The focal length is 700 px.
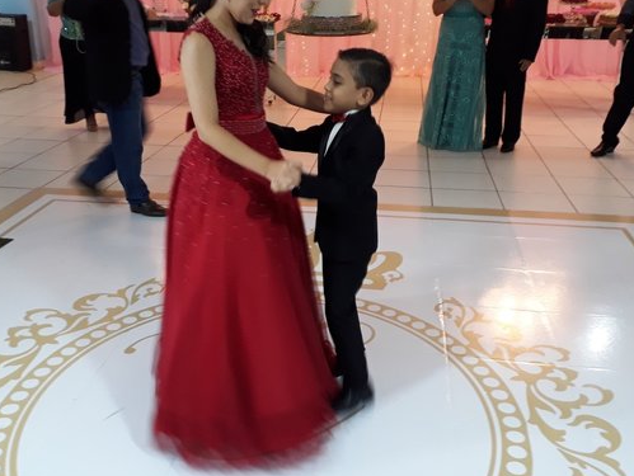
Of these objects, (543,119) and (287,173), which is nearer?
(287,173)

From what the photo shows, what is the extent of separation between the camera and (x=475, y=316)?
9.20ft

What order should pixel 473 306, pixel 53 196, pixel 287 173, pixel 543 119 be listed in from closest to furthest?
1. pixel 287 173
2. pixel 473 306
3. pixel 53 196
4. pixel 543 119

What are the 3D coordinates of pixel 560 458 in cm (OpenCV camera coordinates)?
(70, 64, 204)

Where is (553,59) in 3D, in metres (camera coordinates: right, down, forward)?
(2.72, -2.06, 8.06)

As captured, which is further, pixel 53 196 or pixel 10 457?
pixel 53 196

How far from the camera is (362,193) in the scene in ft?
6.22

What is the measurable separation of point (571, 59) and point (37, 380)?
740cm

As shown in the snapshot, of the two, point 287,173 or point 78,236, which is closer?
point 287,173

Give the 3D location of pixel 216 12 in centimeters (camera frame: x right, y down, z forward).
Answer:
(-26, -58, 177)

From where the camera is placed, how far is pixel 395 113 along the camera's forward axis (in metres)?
6.37

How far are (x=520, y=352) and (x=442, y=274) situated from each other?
66 cm

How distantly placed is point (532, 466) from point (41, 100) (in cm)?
601

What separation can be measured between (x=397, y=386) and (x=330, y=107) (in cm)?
102

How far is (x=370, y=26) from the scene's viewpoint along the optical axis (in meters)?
3.74

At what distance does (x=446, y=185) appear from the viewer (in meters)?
4.39

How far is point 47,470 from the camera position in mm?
1956

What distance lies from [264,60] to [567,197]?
2.81m

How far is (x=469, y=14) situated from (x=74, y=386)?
3821 millimetres

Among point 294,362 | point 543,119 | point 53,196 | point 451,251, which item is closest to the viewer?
point 294,362

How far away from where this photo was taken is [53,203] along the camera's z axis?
3.96 meters

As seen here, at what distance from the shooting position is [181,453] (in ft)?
6.54

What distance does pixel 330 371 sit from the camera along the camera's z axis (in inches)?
87.8
